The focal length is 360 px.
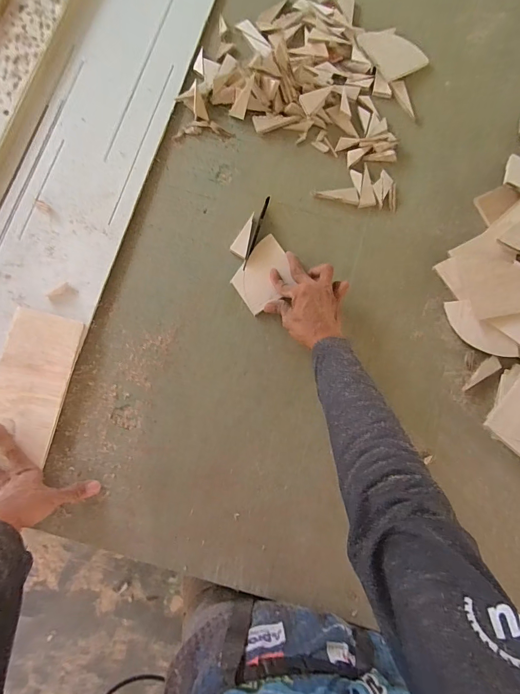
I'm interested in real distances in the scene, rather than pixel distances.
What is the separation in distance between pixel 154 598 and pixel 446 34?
5.477ft

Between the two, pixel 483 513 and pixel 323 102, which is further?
pixel 323 102

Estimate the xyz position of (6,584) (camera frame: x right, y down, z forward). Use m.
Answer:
(-0.247, 0.232, 0.351)

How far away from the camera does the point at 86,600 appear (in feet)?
3.85

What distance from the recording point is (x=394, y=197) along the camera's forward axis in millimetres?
614

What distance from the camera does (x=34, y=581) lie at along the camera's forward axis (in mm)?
1165

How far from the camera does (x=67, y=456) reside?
533 mm

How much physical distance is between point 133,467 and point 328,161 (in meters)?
0.59

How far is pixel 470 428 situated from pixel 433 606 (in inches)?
15.45

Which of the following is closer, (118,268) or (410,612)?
(410,612)

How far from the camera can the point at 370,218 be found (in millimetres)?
613

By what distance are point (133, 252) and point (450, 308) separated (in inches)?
20.69

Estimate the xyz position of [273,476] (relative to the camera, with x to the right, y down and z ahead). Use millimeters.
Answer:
(20, 195, 545)

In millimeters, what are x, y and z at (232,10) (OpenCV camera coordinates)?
(-49, -598, 641)

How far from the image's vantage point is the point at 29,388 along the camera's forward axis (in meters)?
0.53

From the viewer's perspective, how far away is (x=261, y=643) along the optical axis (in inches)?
16.78

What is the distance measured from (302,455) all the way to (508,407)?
31.4cm

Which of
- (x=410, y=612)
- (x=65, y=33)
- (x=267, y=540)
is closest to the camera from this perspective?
(x=410, y=612)

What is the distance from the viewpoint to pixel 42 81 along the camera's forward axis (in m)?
0.59

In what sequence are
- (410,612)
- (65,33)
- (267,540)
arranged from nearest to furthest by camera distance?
(410,612) < (267,540) < (65,33)

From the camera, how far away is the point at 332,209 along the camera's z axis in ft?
2.01

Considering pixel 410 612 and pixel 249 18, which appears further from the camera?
pixel 249 18

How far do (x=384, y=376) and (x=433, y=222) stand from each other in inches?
11.21
